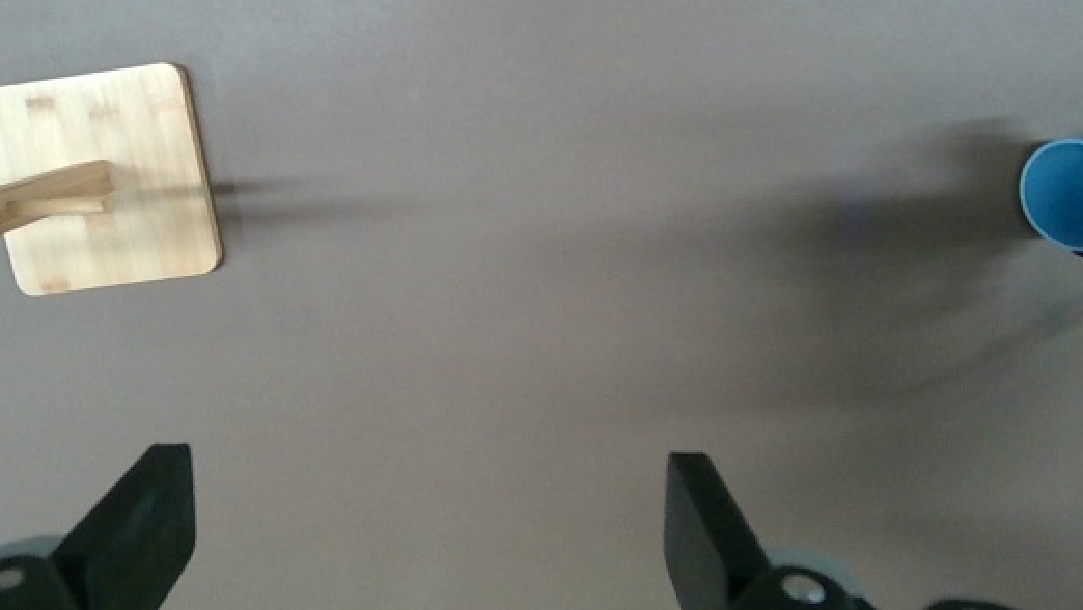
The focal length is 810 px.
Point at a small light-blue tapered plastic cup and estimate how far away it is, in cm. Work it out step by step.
Position in the image: (1077, 183)
Edges: (1078, 140), (1078, 250)
Span in the image = 250 - 140 = 110 px
Actual span ≈ 7.8 cm
Depth = focal length · actual span / span in the image = 810 · 7.8 / 110 = 57.4 cm
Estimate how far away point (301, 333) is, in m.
0.632
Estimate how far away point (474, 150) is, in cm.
60.1
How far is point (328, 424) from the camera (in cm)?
64.6
